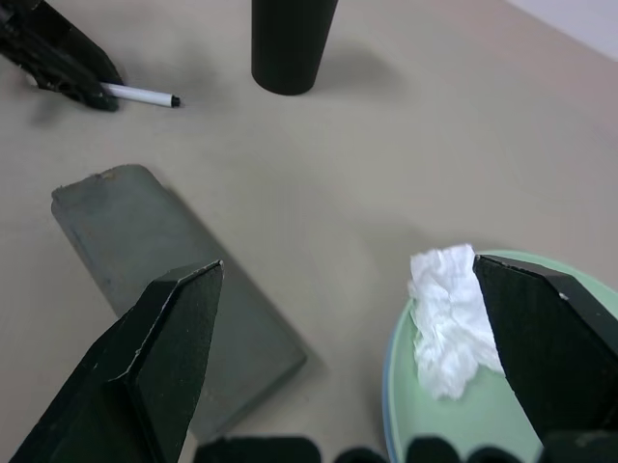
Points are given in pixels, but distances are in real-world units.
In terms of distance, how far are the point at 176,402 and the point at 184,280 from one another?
0.073 ft

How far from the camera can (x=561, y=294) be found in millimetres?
67

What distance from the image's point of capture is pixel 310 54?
0.829ft

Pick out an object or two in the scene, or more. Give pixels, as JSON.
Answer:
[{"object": "crumpled tissue", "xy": [444, 324]}, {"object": "mint plate", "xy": [502, 424]}]

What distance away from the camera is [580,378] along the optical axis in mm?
63

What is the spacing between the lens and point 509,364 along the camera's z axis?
81 millimetres

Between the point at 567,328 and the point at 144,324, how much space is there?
7.2 centimetres

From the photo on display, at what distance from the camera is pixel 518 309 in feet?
0.256

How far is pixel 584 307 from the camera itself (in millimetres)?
64

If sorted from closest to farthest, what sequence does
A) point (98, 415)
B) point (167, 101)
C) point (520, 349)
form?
point (98, 415)
point (520, 349)
point (167, 101)

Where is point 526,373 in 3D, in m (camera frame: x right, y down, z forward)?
(0.045, 0.029, 0.075)

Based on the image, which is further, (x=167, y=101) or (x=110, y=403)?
(x=167, y=101)

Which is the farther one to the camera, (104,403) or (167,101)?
(167,101)

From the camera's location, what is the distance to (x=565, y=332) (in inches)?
2.55

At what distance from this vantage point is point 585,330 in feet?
0.201

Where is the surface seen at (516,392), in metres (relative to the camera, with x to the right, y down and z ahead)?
(0.045, 0.034, 0.079)

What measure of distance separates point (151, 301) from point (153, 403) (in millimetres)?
17
